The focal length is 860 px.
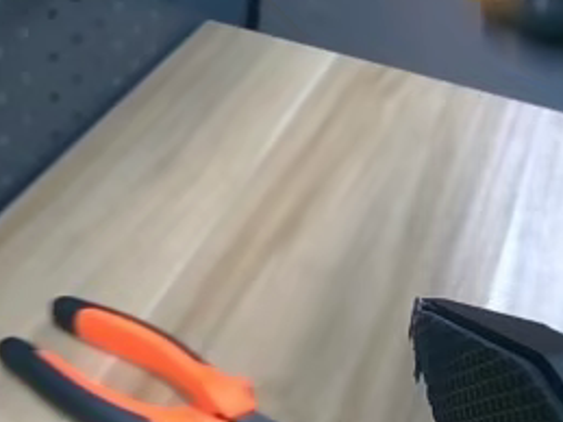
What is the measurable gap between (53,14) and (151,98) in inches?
4.69

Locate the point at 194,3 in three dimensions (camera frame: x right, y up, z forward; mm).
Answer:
(-57, 134, 563)

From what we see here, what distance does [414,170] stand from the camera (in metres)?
0.49

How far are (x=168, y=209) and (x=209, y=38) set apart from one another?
0.18m

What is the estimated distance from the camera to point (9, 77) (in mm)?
379

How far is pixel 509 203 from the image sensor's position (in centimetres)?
48.0

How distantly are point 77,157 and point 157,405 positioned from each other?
0.17 meters

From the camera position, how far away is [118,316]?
0.35 metres

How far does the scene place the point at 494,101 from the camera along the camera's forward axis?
0.56 metres

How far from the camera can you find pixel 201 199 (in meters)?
0.45

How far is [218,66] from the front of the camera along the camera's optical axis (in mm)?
549

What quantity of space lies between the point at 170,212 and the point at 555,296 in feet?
0.61

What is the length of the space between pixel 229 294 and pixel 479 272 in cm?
12.3

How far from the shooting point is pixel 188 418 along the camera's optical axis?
32.3 centimetres

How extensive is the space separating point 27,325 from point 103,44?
0.17m

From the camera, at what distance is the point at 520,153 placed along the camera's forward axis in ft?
1.71

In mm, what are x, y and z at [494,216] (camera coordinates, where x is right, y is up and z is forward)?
(108, -3, 470)

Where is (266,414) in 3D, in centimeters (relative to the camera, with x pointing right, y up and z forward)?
(-0.6, -8.1, 34.4)
